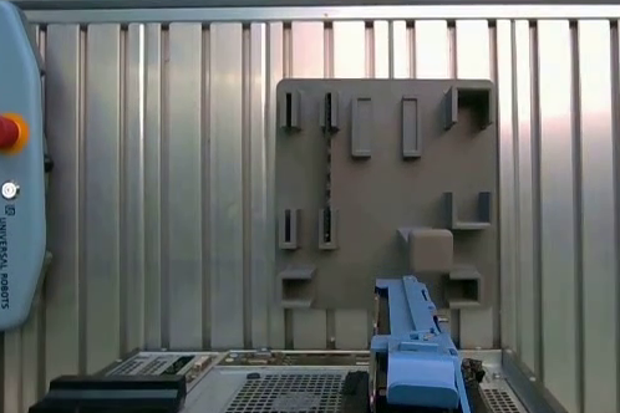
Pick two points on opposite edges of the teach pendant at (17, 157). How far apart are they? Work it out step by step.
Real size ≈ 28.3 cm
Edges: (17, 9), (17, 327)
Size in pixels = 327 − 9 = 318 px
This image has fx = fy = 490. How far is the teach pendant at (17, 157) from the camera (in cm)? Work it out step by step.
Distance = focal length × real size ÷ size in pixels = 490 × 28.3 ÷ 318 = 43.6 cm
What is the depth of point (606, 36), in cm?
47.4
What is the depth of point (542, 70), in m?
0.47
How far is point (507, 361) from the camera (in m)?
0.44
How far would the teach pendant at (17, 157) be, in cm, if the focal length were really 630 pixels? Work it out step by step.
Distance = focal length × real size ÷ size in pixels = 630 × 28.3 ÷ 318 = 56.1 cm
